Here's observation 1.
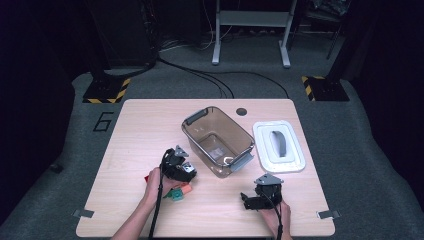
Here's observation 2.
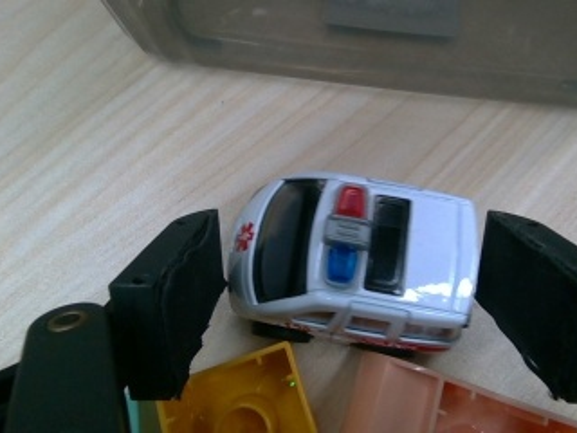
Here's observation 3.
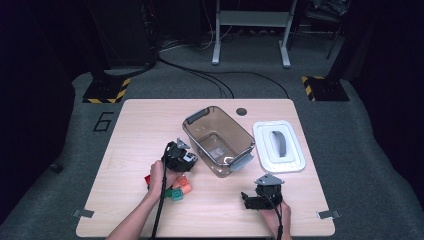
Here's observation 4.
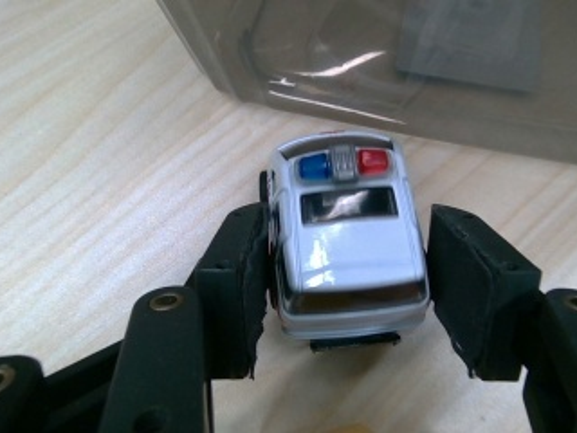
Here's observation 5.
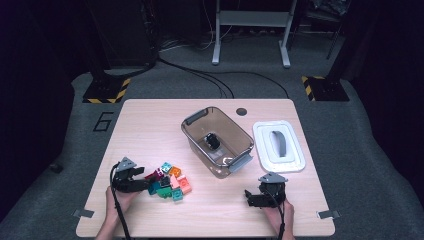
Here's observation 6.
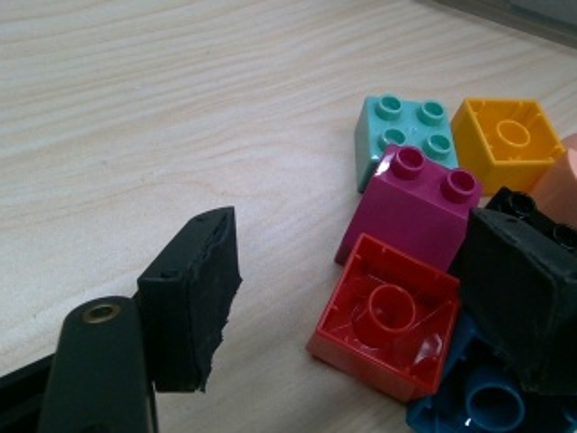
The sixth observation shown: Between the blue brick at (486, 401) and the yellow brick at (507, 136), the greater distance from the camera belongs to the yellow brick.
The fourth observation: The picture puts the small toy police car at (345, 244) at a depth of 8.6 cm.
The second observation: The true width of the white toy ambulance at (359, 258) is 5.2 cm.
